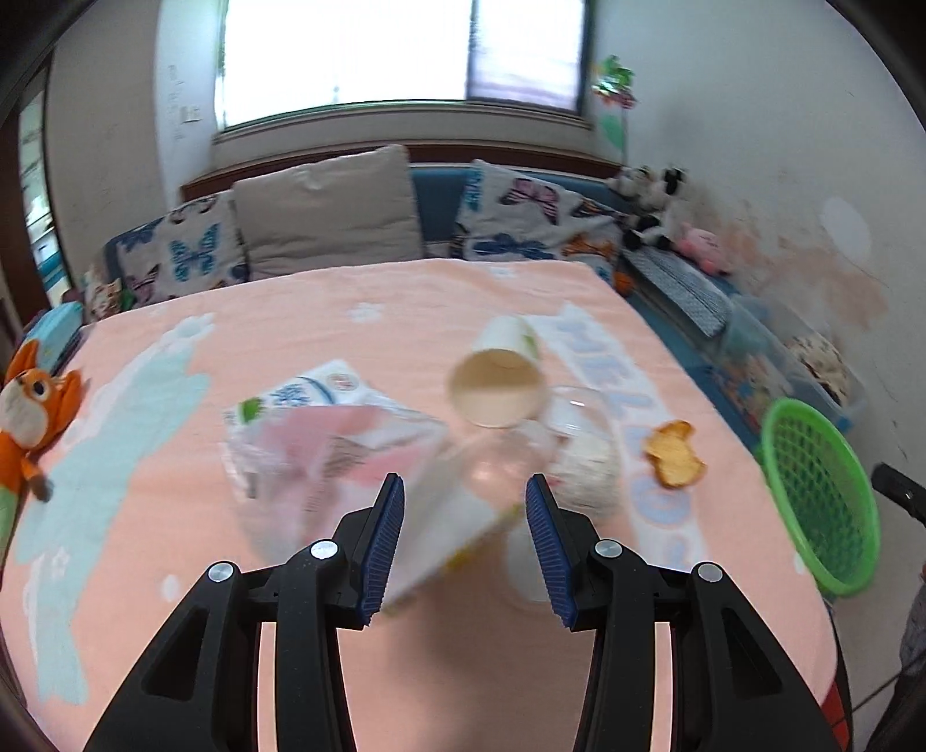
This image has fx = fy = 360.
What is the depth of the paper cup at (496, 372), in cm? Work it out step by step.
True span ≈ 6.9 cm
Edge pixels: (448, 383), (539, 364)
Apparent span = sqrt((539 - 448)^2 + (383 - 364)^2) = 93 px
Depth = focal length * true span / apparent span = 360 * 6.9 / 93 = 26.7 cm
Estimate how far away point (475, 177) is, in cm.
102.8
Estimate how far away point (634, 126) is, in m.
1.16
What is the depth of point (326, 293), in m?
0.43
